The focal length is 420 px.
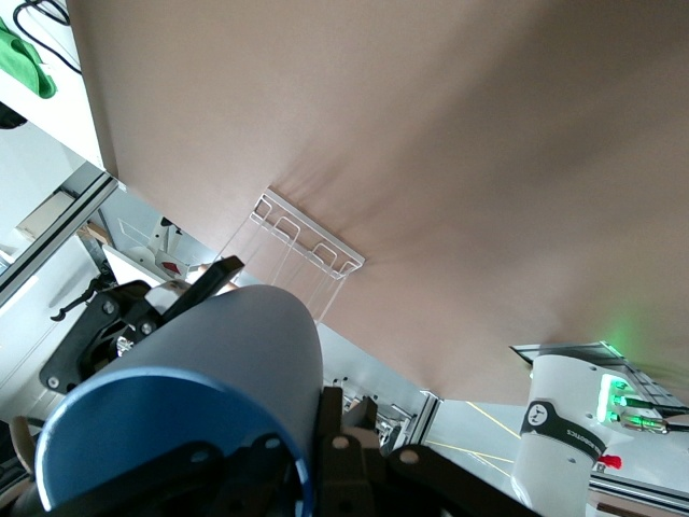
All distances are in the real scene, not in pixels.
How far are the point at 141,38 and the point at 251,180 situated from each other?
27.2cm

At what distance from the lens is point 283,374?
13.0 cm

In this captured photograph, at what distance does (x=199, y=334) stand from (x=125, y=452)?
6.1 cm

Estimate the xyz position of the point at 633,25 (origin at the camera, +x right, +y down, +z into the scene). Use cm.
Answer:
(20.6, -16.9, 29.8)

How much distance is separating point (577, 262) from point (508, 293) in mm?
147

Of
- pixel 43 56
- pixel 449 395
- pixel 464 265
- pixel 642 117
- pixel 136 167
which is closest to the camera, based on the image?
pixel 642 117

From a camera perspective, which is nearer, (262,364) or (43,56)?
(262,364)

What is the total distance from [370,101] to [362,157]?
0.10 meters

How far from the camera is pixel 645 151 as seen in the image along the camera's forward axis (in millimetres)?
368

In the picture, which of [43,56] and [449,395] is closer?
[43,56]

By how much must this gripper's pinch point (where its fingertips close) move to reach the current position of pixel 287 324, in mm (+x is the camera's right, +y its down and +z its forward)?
(-13, -34, 3)

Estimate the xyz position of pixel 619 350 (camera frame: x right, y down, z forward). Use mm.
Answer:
(420, 140, 637)

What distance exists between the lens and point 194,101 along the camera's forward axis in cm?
64.3

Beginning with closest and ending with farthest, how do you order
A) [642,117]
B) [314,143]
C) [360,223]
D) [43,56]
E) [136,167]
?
[642,117]
[314,143]
[360,223]
[43,56]
[136,167]

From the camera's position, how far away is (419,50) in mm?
393

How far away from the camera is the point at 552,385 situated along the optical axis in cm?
68.1

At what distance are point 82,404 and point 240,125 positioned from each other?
1.862 feet

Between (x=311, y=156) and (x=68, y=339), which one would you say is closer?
(x=68, y=339)

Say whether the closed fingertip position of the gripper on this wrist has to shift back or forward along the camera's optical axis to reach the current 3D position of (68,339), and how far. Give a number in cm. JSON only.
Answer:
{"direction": "forward", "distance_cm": 10.6}

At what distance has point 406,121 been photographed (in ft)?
1.55

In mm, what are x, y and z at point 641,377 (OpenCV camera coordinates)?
(468, 187, 656)

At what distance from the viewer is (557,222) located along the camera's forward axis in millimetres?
486

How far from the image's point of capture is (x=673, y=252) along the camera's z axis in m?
0.44

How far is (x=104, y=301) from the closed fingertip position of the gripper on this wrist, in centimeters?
17.7

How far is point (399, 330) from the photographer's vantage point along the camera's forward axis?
1.01 meters

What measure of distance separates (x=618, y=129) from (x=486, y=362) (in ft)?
2.18

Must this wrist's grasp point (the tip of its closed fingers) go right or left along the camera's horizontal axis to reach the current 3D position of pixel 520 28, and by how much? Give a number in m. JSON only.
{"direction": "right", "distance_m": 0.151}
